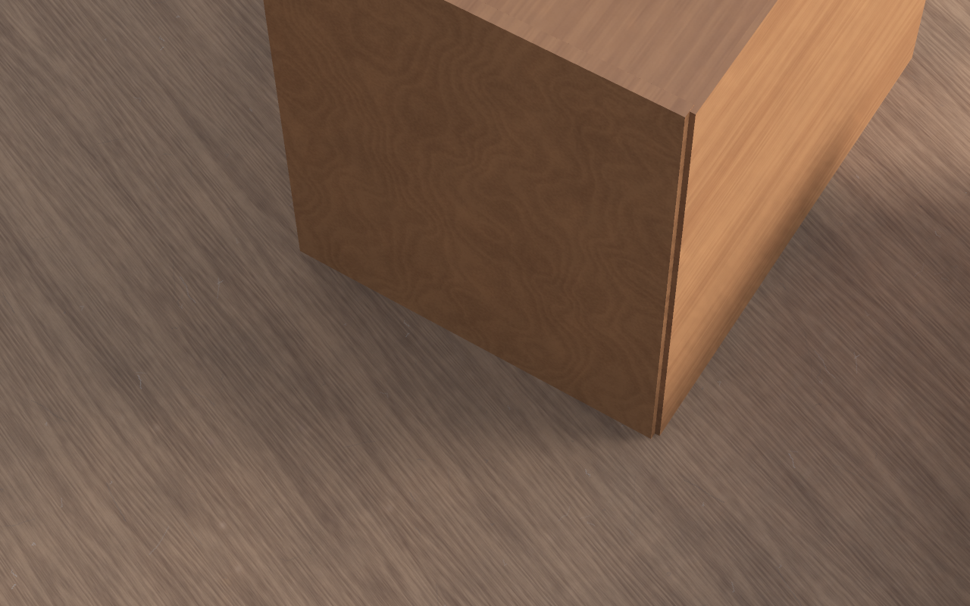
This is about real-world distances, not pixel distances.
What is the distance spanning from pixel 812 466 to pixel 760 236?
14.6cm

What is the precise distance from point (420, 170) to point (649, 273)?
155mm

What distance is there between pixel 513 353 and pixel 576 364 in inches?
2.09

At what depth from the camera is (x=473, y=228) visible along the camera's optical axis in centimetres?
135.6

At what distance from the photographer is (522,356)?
1447 mm

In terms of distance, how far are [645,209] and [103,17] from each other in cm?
54.5

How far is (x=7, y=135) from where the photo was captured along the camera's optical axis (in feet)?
5.129

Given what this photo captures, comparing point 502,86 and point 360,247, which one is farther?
point 360,247

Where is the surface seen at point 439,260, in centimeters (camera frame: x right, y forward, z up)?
(-2.8, 141.2, 2.6)

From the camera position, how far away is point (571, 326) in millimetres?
1380

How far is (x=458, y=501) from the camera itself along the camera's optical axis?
4.634 feet

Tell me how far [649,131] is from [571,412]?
1.032ft

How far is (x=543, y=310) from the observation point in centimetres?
138.4

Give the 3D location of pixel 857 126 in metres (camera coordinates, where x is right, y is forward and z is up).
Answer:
(0.250, 1.533, 0.118)

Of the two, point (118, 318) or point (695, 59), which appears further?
point (118, 318)

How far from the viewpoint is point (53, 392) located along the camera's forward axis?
1457 mm

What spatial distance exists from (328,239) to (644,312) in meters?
0.253

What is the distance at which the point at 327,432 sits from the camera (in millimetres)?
1439

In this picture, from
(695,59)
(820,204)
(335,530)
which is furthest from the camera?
(820,204)

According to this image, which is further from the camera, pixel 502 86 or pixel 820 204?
pixel 820 204

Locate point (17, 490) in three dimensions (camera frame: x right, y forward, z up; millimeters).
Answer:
(-290, 1420, -116)

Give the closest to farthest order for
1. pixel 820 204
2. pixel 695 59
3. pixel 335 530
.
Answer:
pixel 695 59 → pixel 335 530 → pixel 820 204

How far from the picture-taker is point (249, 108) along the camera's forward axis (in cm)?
157.3
